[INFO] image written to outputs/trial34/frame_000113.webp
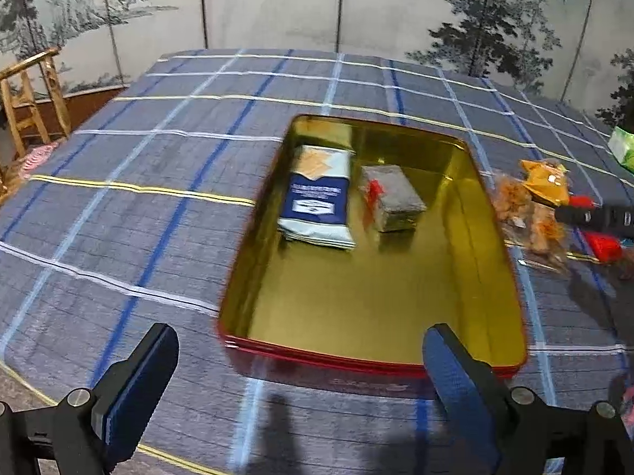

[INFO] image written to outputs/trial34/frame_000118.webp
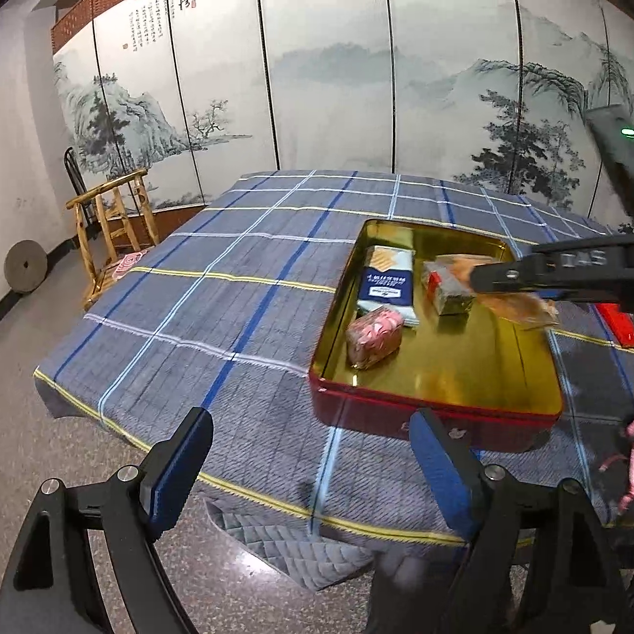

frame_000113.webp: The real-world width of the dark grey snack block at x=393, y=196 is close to 4.5 cm.
